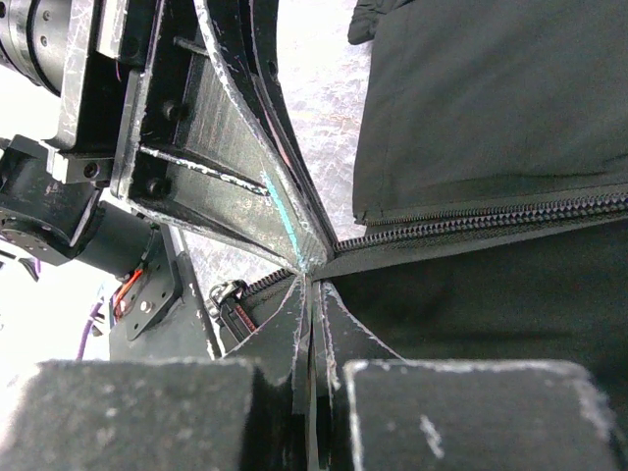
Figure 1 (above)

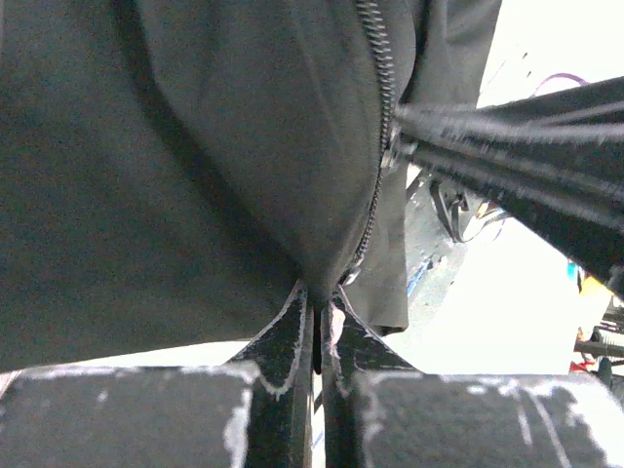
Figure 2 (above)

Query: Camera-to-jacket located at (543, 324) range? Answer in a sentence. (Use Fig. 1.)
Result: I'd say 168 mm.
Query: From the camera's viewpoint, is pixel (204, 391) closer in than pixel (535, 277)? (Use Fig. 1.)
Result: yes
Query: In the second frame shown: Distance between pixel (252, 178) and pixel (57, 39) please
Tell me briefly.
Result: Close to 85 mm.
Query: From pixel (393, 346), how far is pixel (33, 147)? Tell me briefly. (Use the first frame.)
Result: approx 328 mm
